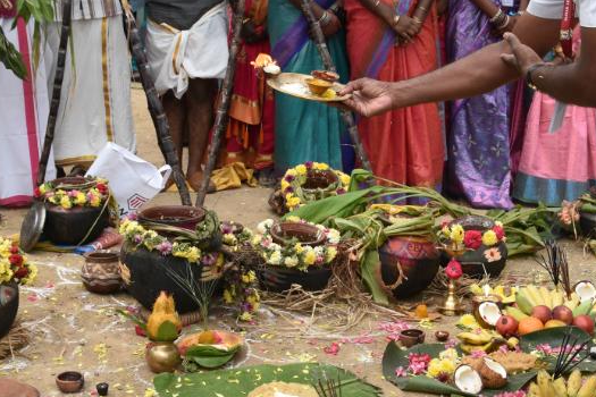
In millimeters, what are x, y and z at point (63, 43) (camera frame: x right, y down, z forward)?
(-1273, -842, 5338)

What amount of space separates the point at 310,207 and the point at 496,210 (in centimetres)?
152

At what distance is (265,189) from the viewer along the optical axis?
646cm

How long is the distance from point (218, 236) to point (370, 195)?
1.10 m

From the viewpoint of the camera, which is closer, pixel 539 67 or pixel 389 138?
pixel 539 67

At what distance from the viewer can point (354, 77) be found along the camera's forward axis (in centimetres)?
610

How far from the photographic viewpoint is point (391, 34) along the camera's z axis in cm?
589

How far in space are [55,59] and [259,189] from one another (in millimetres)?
1532

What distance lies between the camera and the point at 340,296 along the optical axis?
14.7ft

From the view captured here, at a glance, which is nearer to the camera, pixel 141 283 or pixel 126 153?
pixel 141 283

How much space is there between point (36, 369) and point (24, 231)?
1.41 metres

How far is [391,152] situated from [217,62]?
1.21 m

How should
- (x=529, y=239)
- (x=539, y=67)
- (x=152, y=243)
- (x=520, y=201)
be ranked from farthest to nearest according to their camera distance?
(x=520, y=201)
(x=529, y=239)
(x=152, y=243)
(x=539, y=67)

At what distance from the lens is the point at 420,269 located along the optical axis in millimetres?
4440

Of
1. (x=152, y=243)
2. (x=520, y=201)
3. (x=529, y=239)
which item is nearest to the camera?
(x=152, y=243)

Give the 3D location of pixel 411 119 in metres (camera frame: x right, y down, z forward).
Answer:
(0.69, -0.48, 5.98)

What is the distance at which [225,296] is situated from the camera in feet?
14.1

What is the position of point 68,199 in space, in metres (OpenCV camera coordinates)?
(-1.17, 0.00, 5.07)

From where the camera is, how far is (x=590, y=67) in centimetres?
217

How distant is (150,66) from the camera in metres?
6.20

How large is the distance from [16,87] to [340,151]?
2.04 m

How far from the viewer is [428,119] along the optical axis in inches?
236
